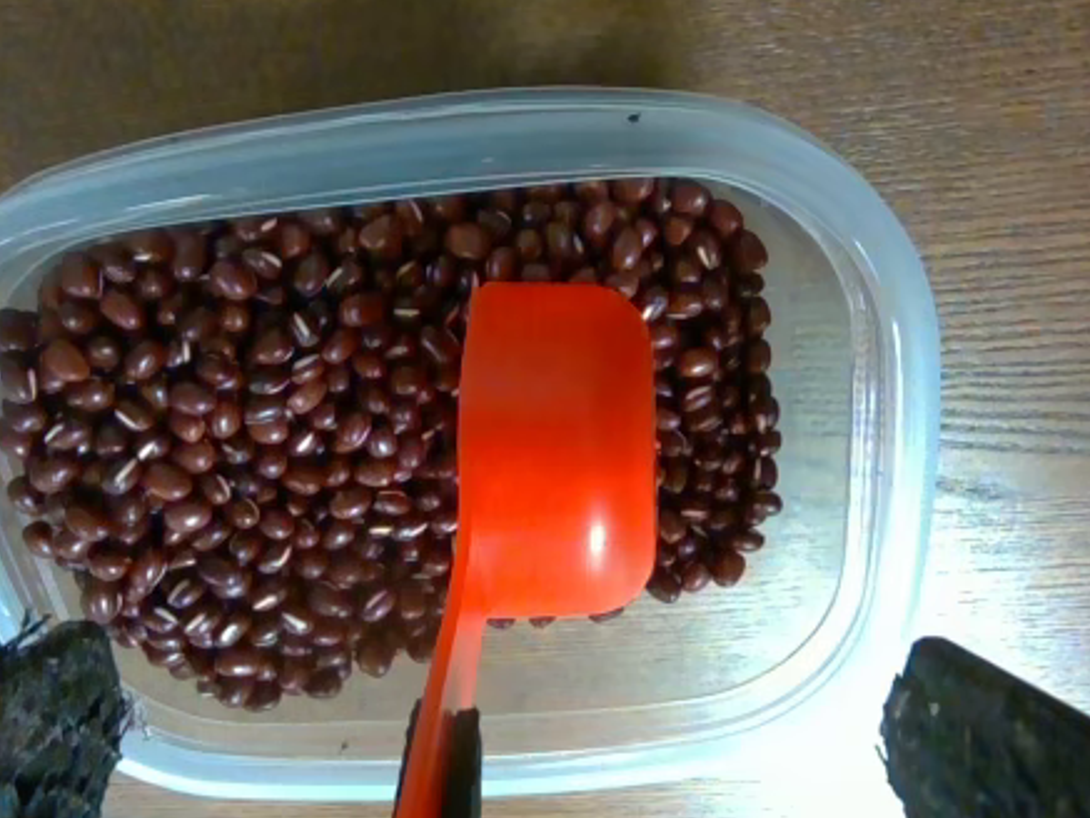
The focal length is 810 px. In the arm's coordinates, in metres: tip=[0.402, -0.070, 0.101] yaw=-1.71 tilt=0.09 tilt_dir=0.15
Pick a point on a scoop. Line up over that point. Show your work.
Scoop: pixel (557, 365)
Where the gripper would land: (520, 536)
Error right in the image ≈ 0.005 m
Error up in the image ≈ 0.024 m
Image right, in the arm's axes = (cos(yaw), sin(yaw)) = (cos(-1.71), sin(-1.71)) = (-0.139, -0.990)
Image up, in the arm's axes = (-sin(yaw), cos(yaw)) = (0.990, -0.139)
Move = error right × image right + error up × image up = 0.005 × (-0.139, -0.990) + 0.024 × (0.990, -0.139) = (0.023, -0.008) m
Goal = tip + move = (0.402, -0.070) + (0.023, -0.008) = (0.425, -0.078) m
Length of the move = √(0.023² + (-0.008)²) = 0.024 m
Lined up already (within 0.02 m)? 0.024 ≥ 0.02, so no
